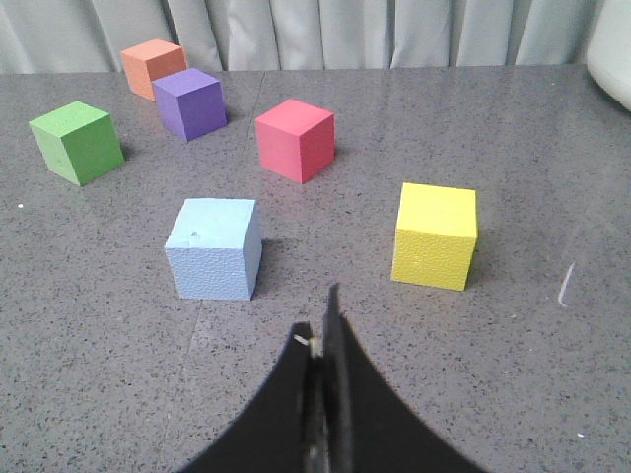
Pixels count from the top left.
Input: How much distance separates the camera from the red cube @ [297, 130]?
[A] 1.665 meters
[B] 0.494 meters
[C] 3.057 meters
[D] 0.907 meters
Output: [B] 0.494 meters
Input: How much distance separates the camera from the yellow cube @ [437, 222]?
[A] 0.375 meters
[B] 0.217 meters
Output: [A] 0.375 meters
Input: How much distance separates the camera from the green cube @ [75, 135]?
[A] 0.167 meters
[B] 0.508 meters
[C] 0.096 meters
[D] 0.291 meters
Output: [B] 0.508 meters
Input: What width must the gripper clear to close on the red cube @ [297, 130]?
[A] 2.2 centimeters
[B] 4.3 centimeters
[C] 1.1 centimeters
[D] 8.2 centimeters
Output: [D] 8.2 centimeters
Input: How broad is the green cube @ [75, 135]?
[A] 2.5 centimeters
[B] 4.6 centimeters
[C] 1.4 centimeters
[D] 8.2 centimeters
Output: [D] 8.2 centimeters
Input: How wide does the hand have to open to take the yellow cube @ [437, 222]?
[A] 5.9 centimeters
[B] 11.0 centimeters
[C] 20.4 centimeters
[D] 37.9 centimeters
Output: [A] 5.9 centimeters
